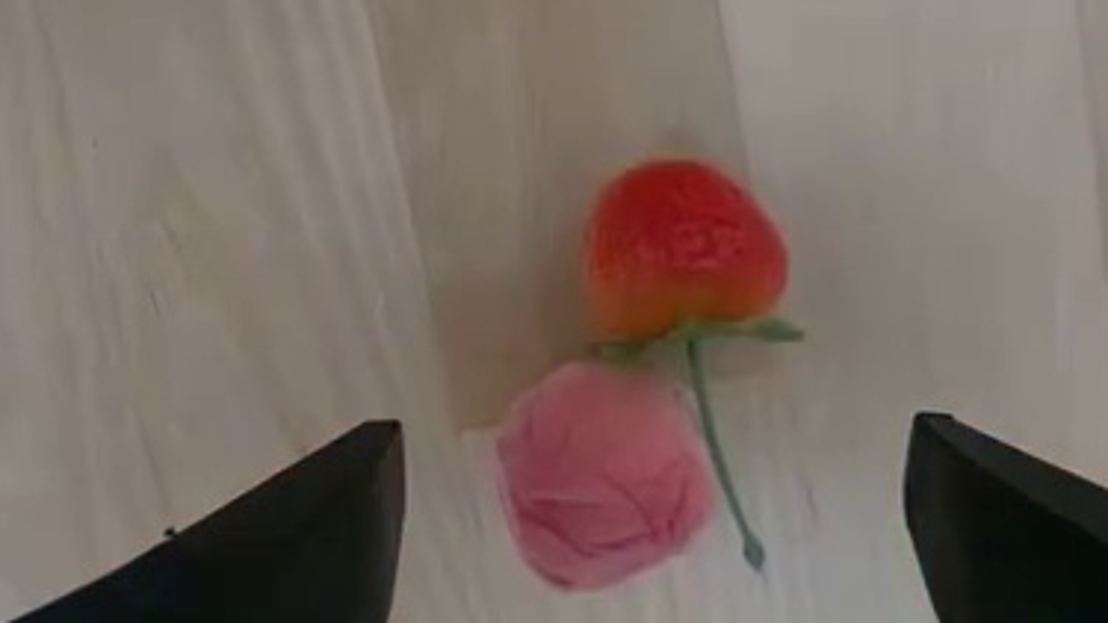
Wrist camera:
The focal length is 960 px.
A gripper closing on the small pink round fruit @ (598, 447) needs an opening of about 0.027 metres.
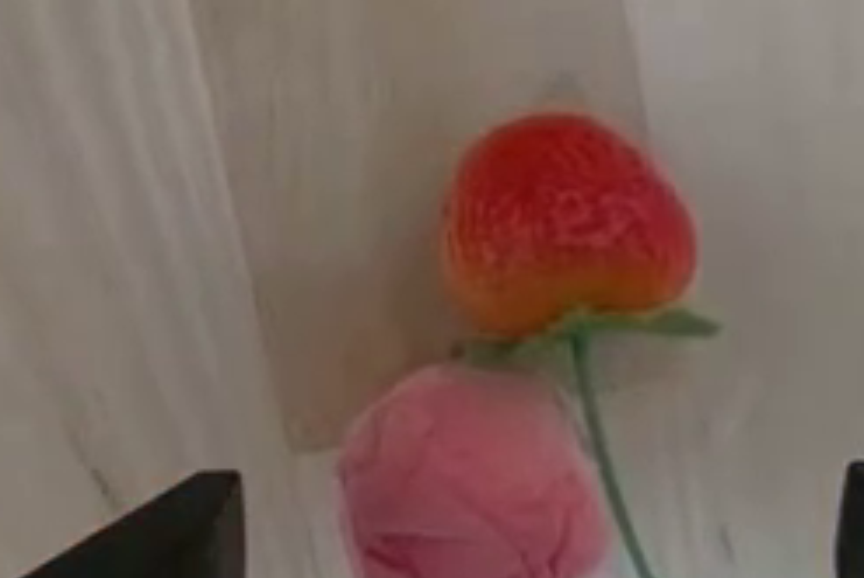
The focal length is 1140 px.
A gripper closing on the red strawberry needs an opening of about 0.025 metres.
